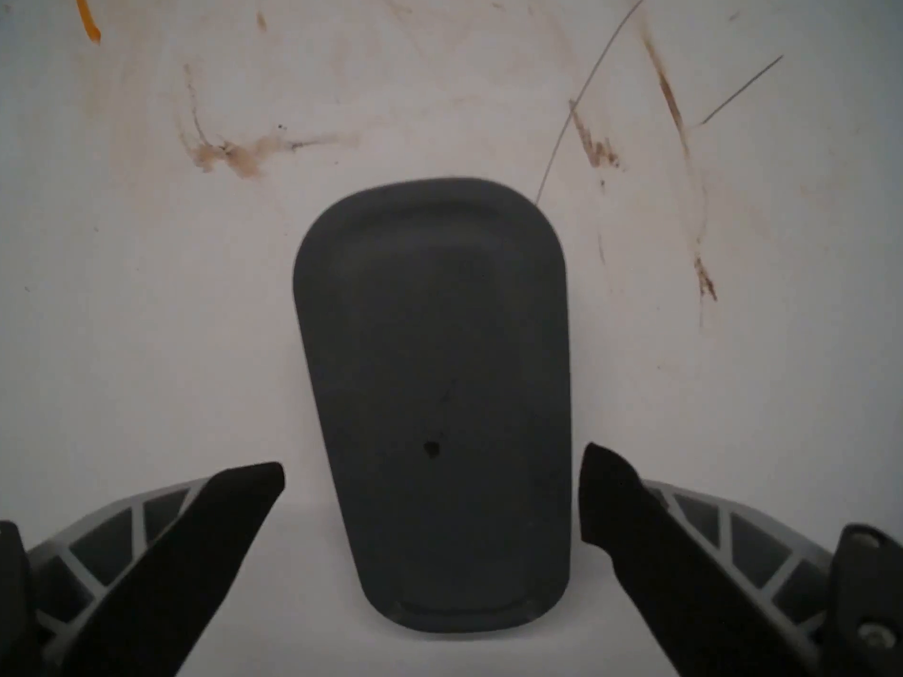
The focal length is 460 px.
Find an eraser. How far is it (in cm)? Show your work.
Location: (436, 405)
Edge pixels: (319, 418), (570, 395)
Apparent size = √((570 − 319)² + (418 − 395)²) = 252 px
True size ≈ 5.9 cm
Depth = focal length × true size ÷ apparent size = 460 × 5.9 ÷ 252 = 10.8 cm
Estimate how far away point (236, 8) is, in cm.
9.8
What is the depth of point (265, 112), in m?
0.106
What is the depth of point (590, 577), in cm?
15.0
